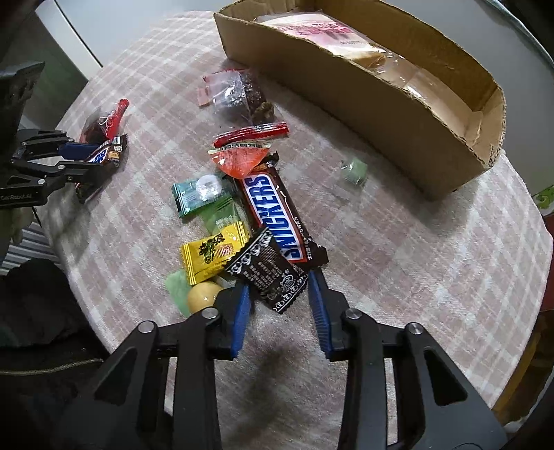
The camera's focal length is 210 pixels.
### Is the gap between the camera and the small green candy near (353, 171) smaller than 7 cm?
Nope.

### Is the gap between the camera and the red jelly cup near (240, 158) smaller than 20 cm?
Yep.

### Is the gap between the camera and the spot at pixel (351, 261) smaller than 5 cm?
Nope.

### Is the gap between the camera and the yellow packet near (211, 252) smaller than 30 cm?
Yep.

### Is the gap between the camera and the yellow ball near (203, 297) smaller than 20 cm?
Yep.

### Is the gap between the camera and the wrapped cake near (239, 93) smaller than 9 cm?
Nope.

